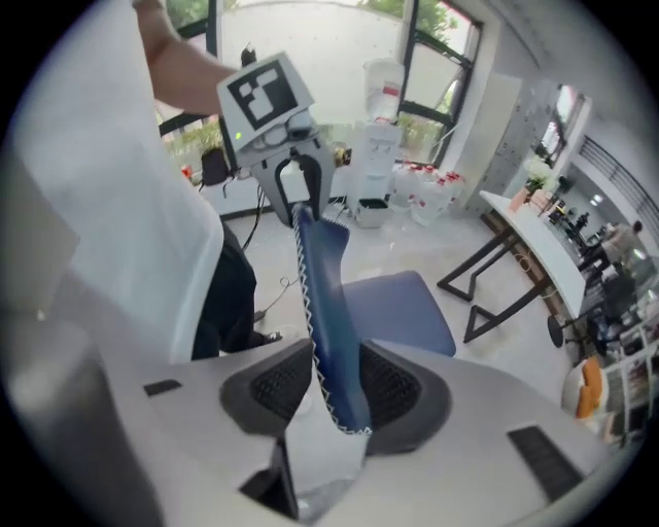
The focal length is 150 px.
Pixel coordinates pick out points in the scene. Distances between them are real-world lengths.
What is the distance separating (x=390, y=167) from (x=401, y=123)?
2.947 feet

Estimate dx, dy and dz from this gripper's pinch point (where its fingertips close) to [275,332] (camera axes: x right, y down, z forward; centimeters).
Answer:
(-35.7, 37.8, 75.0)

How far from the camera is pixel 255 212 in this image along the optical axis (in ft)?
4.790

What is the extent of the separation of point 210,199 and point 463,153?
289.5 cm

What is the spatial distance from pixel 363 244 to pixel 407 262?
403mm

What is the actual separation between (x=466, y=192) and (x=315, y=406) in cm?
253.6

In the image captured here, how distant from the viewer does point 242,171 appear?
3.935 ft

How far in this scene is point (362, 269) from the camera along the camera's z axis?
1.181 meters

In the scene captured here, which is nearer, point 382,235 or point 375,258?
point 375,258

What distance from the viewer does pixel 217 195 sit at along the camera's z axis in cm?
119.8

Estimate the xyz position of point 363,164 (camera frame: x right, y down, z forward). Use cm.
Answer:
(23.4, -80.7, 114.7)

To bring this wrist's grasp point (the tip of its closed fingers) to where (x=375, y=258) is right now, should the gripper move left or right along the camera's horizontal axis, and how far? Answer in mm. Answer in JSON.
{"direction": "right", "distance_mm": 333}

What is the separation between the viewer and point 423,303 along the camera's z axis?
1.819 ft

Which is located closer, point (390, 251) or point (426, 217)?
point (390, 251)

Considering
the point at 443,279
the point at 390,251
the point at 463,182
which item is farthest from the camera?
the point at 463,182

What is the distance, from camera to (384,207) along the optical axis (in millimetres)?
1351

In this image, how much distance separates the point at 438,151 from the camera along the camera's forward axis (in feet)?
5.452

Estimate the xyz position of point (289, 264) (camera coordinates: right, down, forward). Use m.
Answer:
(-0.354, 0.017, 1.173)

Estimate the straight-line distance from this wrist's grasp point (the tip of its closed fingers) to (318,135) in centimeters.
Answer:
21.5

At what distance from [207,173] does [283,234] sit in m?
0.990

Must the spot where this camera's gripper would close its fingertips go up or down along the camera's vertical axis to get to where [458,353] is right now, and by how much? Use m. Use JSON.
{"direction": "down", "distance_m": 0.568}

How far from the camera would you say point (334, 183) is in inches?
58.09

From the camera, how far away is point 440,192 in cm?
127.9

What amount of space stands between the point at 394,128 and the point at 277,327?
5.387ft

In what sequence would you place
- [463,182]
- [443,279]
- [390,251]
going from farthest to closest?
[463,182] → [390,251] → [443,279]

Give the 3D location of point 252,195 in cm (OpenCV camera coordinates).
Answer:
(-79.6, -64.3, 132.1)

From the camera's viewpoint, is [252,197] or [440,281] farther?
[252,197]
